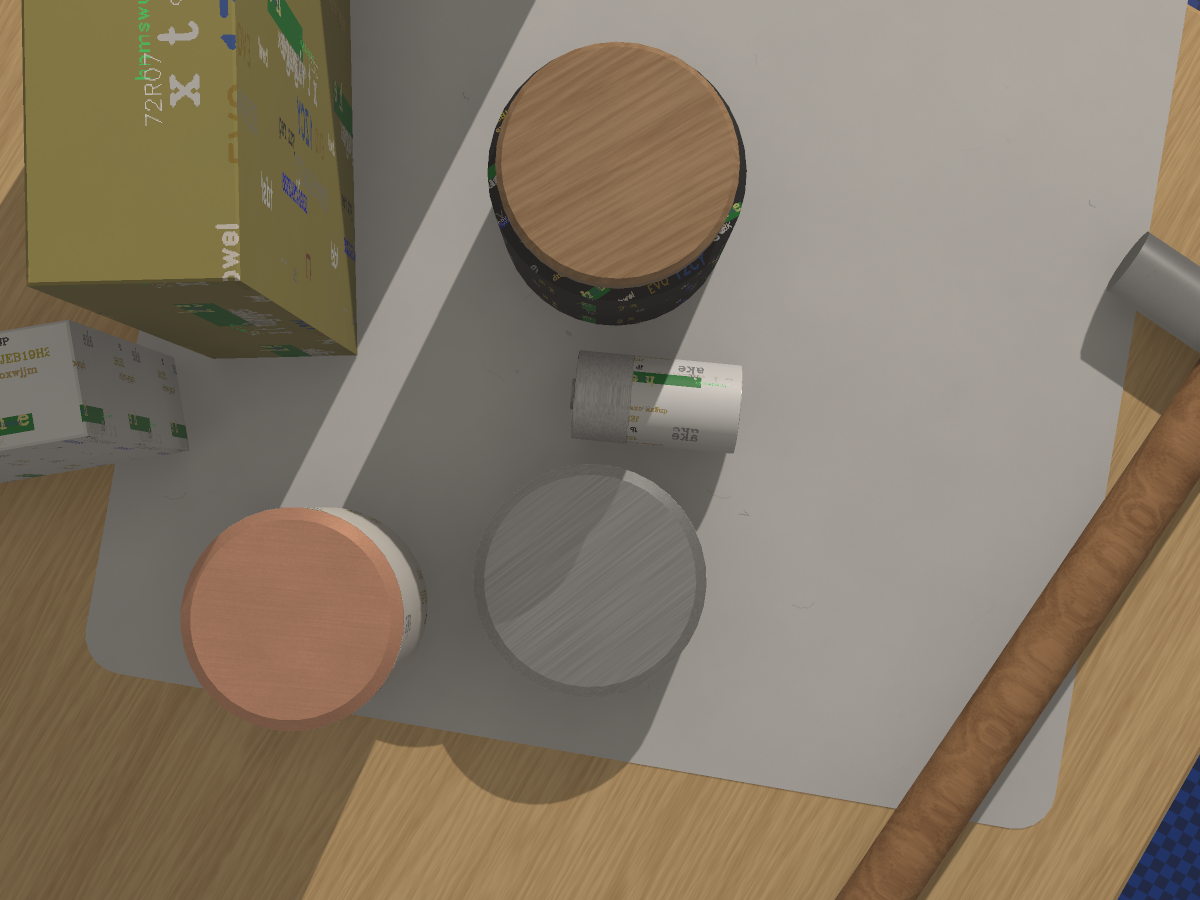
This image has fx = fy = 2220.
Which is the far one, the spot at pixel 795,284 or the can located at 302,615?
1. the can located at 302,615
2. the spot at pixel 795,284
2
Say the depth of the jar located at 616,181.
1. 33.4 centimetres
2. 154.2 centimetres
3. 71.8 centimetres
3
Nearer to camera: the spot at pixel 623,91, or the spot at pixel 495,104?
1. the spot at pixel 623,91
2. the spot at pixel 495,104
1
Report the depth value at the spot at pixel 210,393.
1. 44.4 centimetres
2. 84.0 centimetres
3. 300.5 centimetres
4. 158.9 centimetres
2
